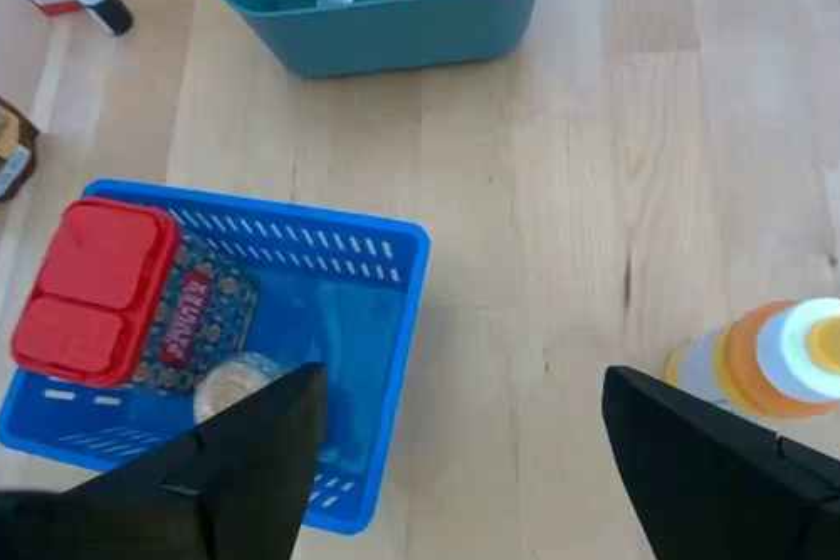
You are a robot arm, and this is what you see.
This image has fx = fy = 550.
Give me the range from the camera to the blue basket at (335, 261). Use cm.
24.4 cm

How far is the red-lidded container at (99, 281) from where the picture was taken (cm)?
18.9 cm

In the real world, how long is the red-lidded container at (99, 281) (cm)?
6.4 cm

